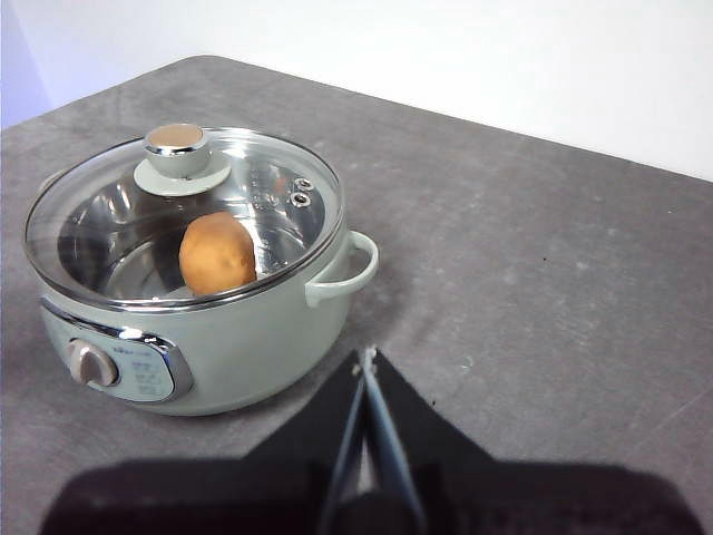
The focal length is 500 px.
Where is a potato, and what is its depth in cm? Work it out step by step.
Pixel: (217, 254)
Edge pixels: (179, 261), (253, 244)
Size in pixels = √((253 − 179)² + (261 − 244)²) = 76 px
Actual size ≈ 6.1 cm
Depth = focal length × actual size ÷ size in pixels = 500 × 6.1 ÷ 76 = 40.1 cm
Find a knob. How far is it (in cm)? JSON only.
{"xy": [176, 148], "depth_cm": 35.7}
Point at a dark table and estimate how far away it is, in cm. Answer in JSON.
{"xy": [535, 269], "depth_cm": 55.4}
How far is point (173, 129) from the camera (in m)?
0.375
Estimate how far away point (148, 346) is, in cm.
32.8
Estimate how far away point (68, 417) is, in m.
0.406
